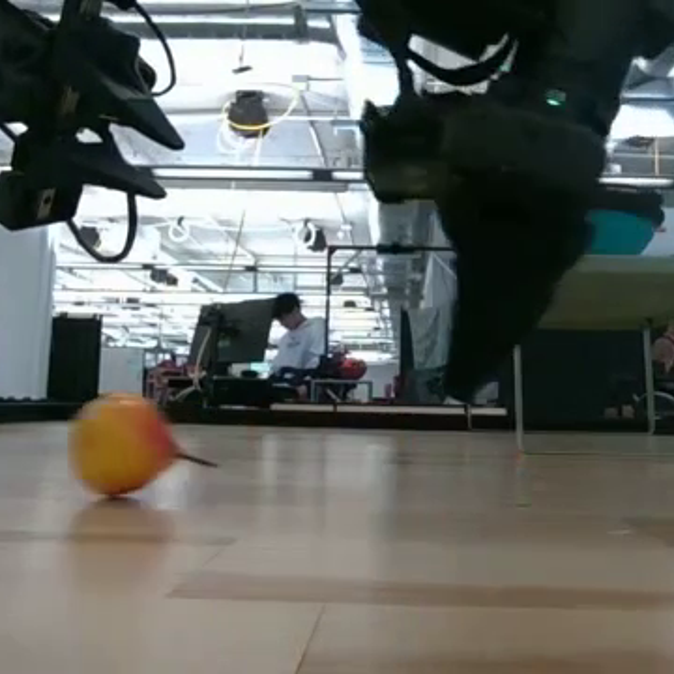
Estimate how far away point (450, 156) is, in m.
0.203
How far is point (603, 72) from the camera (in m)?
0.271
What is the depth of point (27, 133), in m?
0.371
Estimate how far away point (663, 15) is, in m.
0.289
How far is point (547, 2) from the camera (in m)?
0.280
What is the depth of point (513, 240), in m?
0.239
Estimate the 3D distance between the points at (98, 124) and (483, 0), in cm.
30.7
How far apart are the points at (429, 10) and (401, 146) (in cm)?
6.2
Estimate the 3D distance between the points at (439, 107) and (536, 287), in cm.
9.2
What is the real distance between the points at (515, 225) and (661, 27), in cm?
15.2
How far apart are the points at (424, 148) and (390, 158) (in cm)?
1.6
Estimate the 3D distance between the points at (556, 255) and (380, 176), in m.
0.101
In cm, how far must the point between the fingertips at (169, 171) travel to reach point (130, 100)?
4.3
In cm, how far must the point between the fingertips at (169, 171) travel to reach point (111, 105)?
4.6
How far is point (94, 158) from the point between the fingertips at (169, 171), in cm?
5.1
